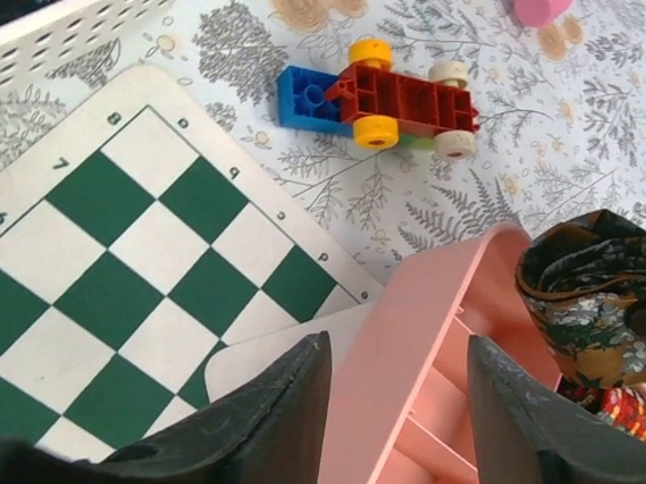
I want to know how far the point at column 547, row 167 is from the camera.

19.0in

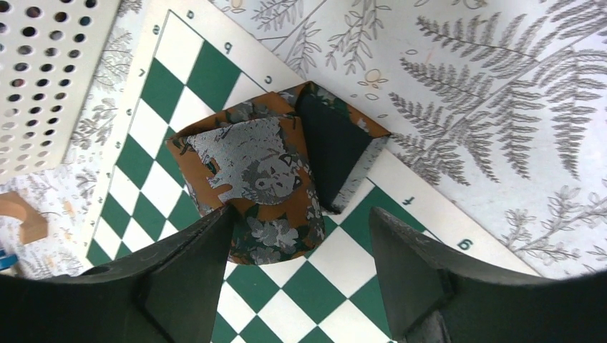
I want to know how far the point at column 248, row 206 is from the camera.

5.8in

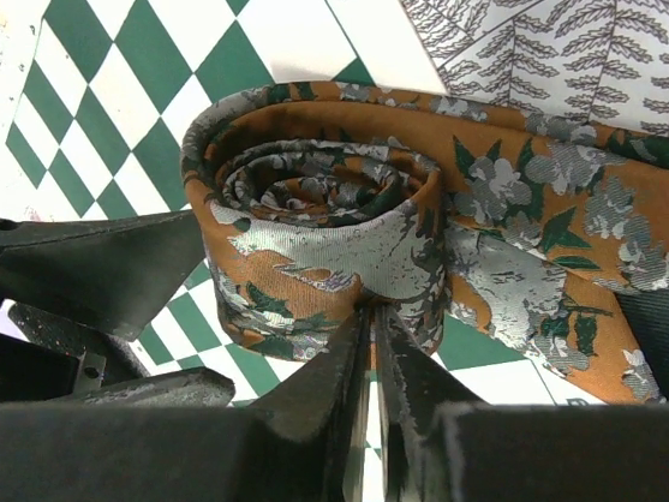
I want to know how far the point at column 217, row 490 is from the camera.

1.2in

